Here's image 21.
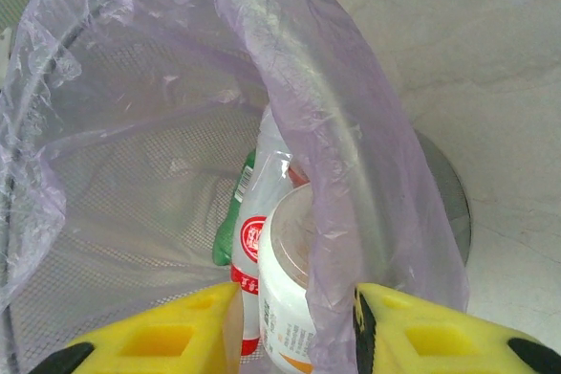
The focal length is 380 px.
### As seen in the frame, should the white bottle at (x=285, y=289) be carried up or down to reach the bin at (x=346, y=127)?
Up

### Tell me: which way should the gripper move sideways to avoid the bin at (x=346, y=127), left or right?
Left

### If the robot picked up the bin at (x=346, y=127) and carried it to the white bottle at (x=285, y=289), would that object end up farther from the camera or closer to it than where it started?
Farther

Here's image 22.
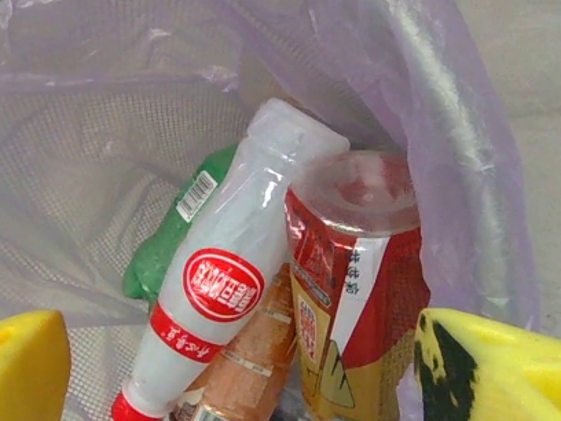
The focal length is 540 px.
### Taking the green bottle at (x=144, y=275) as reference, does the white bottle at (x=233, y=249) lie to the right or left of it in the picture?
Right

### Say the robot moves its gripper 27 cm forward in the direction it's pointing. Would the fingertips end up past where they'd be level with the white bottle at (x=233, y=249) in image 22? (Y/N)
Y

